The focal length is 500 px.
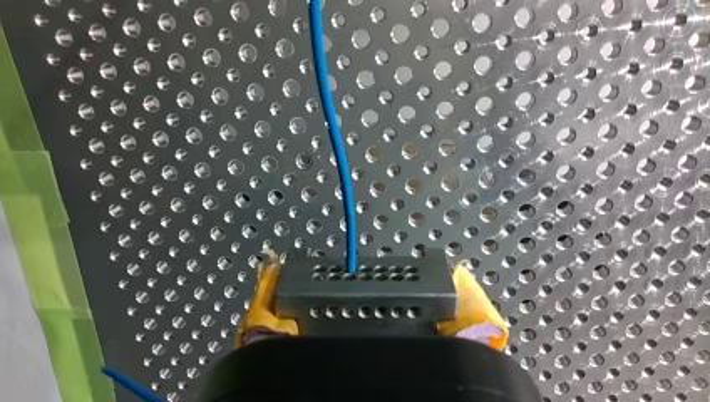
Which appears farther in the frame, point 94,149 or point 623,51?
point 94,149

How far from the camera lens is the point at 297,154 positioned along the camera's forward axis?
28.2 centimetres

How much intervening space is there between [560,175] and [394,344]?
218 mm

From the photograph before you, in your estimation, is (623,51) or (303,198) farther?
(303,198)

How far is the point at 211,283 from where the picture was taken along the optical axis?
319mm

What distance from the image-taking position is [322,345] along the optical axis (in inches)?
3.32

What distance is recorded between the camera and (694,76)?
9.68 inches

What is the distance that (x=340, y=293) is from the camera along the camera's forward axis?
0.116 meters

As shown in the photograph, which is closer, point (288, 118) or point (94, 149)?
point (288, 118)

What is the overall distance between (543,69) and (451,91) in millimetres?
46

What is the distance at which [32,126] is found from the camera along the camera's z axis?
0.294 metres

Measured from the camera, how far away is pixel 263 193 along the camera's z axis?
29.3cm

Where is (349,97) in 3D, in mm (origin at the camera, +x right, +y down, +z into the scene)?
(-4, -63, 271)

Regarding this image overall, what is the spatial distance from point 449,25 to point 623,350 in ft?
0.708

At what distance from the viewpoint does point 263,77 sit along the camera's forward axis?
26.9cm

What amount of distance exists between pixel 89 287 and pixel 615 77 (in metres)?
0.333

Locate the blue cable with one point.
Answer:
[335, 126]

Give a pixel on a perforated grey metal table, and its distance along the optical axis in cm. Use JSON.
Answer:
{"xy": [586, 168], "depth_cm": 26.7}

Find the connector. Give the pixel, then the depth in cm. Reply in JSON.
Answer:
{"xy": [369, 304], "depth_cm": 11.6}

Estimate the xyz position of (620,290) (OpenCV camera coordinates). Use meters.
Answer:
(0.151, 0.043, 0.290)
